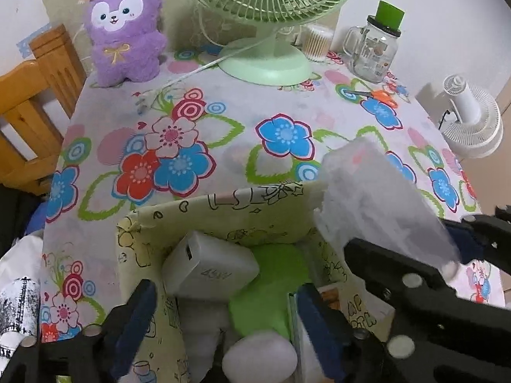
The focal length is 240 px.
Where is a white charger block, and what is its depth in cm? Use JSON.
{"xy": [211, 270], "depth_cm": 15.2}
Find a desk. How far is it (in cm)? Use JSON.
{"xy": [246, 113], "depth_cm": 30.6}
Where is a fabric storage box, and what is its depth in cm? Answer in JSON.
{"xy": [145, 229], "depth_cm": 14.0}
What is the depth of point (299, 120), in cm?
30.3
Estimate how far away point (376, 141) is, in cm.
29.3
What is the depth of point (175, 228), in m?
0.150
